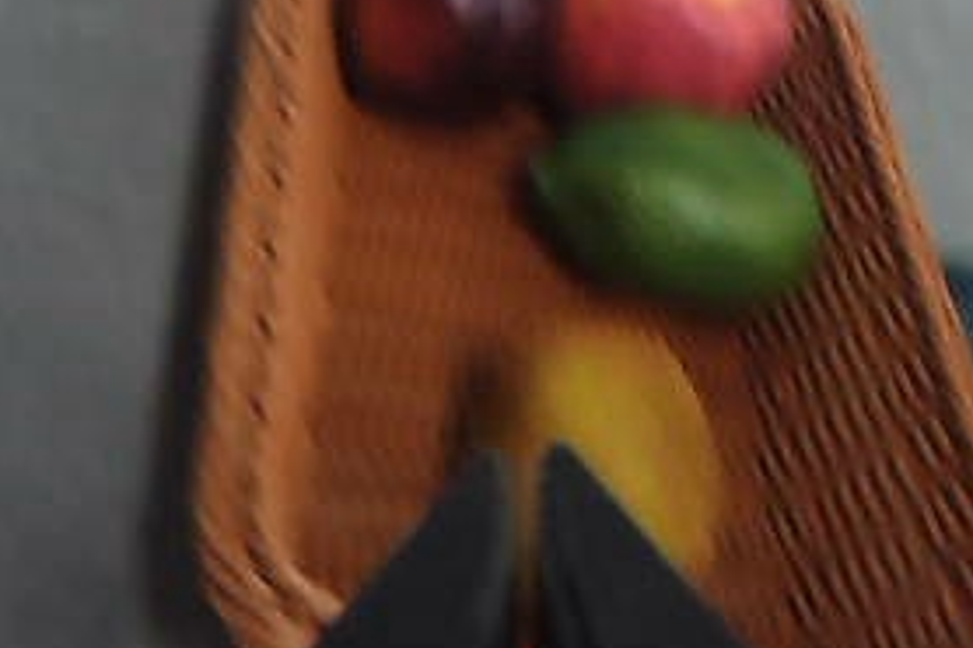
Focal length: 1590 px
<question>Is it untrue that the green fruit at [677, 201] is not left of the red fruit at [449, 5]?
(a) yes
(b) no</question>
<answer>b</answer>
<question>To bring the wicker basket at [887, 576] to the middle of the view, should the image content be dragged right or left?
(a) left
(b) right</question>
<answer>a</answer>
<question>For an arm entering from the left edge of the camera's view, which of the green fruit at [677, 201] or the red fruit at [449, 5] is first in line?
(a) the green fruit
(b) the red fruit</question>
<answer>b</answer>
<question>In a 1x2 grid whose cells are indexed by decreasing x, which cell contains the wicker basket at [887, 576], column 0 or column 1?
(a) column 0
(b) column 1</question>
<answer>a</answer>
